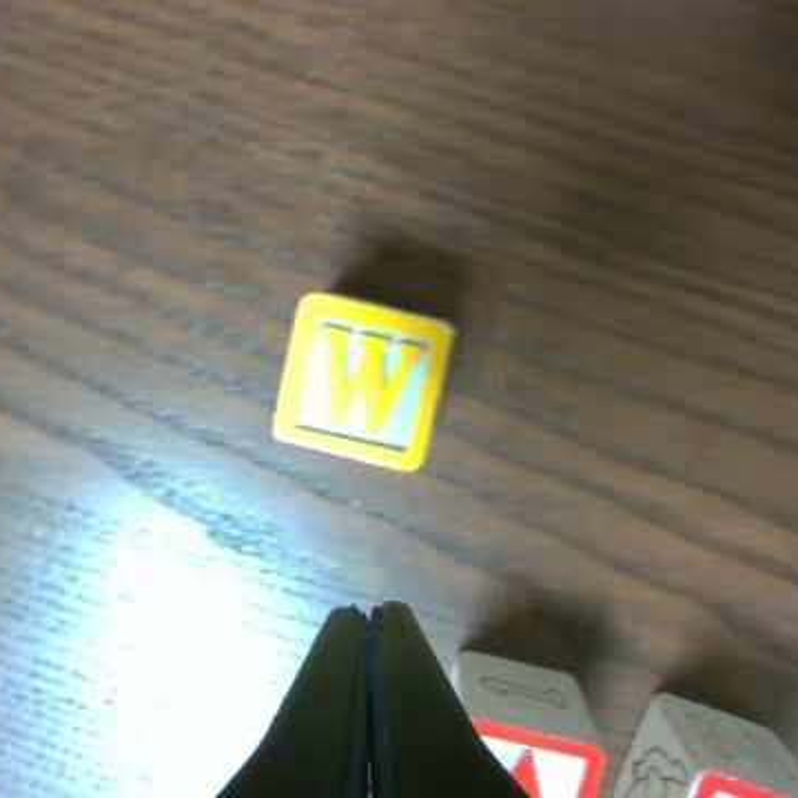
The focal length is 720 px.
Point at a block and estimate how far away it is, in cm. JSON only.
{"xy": [369, 351], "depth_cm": 14.0}
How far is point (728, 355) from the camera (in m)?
0.16
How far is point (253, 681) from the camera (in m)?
0.18
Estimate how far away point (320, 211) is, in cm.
16.6
